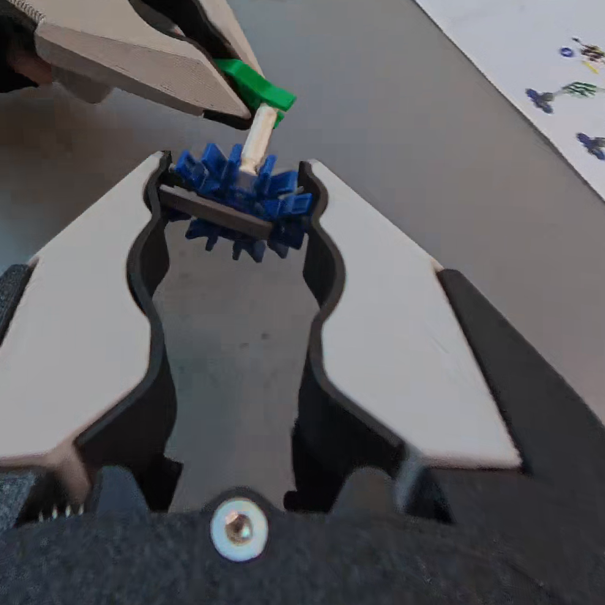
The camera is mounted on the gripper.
Q: how far is it the spot at pixel (x=354, y=124) to the spot at pixel (x=443, y=237)
Answer in m.
A: 0.066 m
Q: What's the distance to the spot at pixel (x=460, y=67) from the camera position in m?
A: 0.239 m
Q: I want to know how far the spot at pixel (x=414, y=498) is from the camera. Answer in m.
A: 0.073 m
Q: Find the depth of the spot at pixel (x=354, y=124). Answer in m.
A: 0.224 m
Q: What's the length of the vector from the spot at pixel (x=487, y=236) to the spot at pixel (x=359, y=40) in m?
A: 0.121 m
Q: I'd like to know which is nearer the camera: the spot at pixel (x=487, y=236) or the spot at pixel (x=171, y=97).
A: The spot at pixel (x=171, y=97)
Q: I need to know which of the spot at pixel (x=359, y=40) and the spot at pixel (x=443, y=237) is farther from the camera.
A: The spot at pixel (x=359, y=40)
